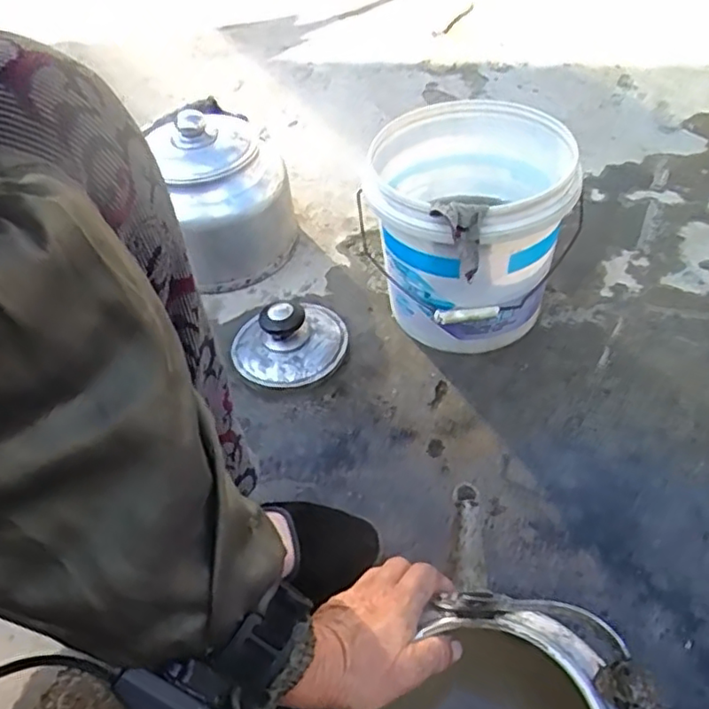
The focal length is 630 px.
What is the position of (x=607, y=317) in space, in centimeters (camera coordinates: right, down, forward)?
(29.8, -4.3, 74.1)

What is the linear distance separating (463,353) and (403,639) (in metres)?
0.412

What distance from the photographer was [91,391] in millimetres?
251

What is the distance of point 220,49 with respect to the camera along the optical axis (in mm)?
1396

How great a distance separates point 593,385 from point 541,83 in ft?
2.136

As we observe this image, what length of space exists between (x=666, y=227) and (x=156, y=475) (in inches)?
31.59

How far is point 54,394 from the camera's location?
0.232 meters

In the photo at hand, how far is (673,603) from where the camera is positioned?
1.701 ft

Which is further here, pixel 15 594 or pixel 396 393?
pixel 396 393

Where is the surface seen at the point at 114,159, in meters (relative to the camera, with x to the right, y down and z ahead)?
(-0.105, -0.085, 0.283)

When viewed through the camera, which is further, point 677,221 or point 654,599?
point 677,221

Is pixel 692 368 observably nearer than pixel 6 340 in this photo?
No

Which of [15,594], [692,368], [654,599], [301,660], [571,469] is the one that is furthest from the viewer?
[692,368]

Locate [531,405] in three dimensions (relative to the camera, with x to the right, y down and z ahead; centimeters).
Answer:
(18.7, 5.4, 66.3)

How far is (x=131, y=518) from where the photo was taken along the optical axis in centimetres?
26.2

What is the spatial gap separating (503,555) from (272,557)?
0.298 metres

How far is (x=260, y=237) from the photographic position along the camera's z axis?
2.651ft

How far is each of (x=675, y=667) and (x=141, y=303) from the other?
489mm

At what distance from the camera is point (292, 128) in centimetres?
110.9

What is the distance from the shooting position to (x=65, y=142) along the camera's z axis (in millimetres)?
266

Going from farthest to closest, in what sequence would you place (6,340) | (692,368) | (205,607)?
(692,368) → (205,607) → (6,340)

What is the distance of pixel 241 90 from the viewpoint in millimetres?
1256

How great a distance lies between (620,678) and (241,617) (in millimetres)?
226
